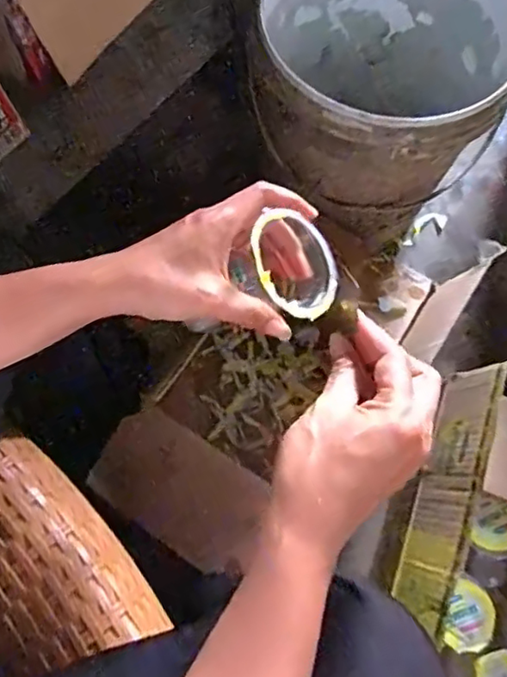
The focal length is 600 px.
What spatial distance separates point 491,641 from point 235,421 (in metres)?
0.38

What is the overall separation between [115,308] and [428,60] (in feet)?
2.16

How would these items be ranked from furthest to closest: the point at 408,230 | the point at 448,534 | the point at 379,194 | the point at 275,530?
the point at 408,230
the point at 379,194
the point at 448,534
the point at 275,530

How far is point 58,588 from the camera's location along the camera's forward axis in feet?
1.64

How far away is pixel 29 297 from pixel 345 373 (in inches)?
7.93

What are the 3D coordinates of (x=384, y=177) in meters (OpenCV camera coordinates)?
(0.157, -0.198, 0.708)

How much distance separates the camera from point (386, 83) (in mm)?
857

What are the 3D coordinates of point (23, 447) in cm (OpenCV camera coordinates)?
(-20.9, 9.4, 54.7)

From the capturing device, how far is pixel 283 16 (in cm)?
72.9

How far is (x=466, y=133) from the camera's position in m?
0.62

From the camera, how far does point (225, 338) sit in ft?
2.87

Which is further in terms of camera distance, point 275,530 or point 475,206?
point 475,206

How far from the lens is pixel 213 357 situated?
869mm

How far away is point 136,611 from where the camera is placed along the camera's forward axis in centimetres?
52.1

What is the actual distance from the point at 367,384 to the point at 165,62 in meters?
0.52

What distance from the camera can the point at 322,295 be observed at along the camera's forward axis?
394mm

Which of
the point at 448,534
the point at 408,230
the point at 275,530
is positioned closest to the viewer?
the point at 275,530

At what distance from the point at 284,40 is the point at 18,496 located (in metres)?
0.64

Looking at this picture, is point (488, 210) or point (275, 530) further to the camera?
point (488, 210)

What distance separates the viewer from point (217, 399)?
0.86 m

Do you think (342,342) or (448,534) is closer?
(342,342)

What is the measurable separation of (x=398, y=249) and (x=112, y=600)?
25.64 inches

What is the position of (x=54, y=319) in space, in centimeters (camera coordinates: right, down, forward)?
(-12.7, -1.4, 37.6)
